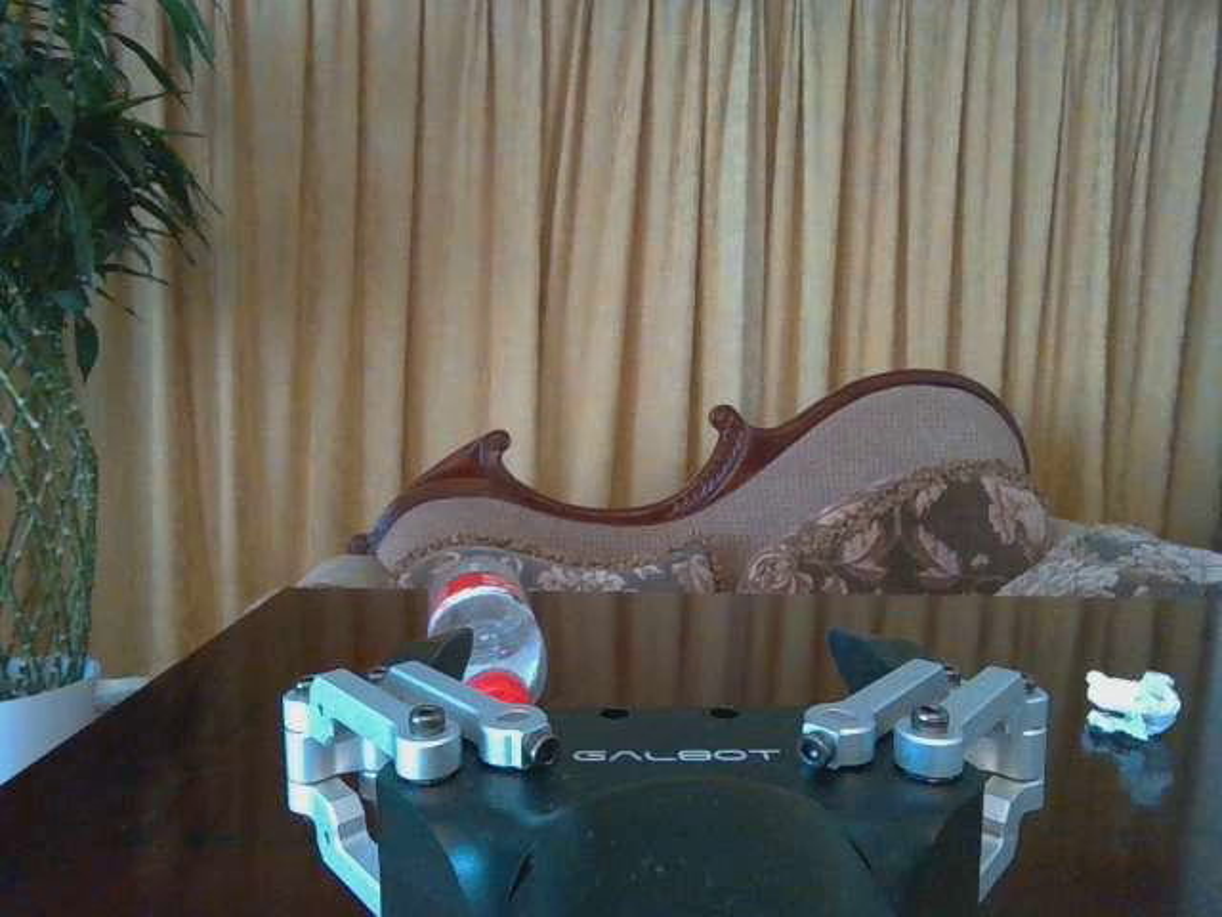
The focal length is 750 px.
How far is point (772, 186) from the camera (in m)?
2.361
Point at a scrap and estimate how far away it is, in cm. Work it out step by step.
Pixel: (1133, 700)
Endpoints: (1133, 679), (1133, 742)
Size in the image = 742 − 679 = 63 px
Physical size ≈ 3.3 cm
Depth = focal length × physical size / size in the image = 750 × 3.3 / 63 = 39.3 cm
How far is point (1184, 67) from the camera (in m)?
2.459
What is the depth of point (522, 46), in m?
2.224
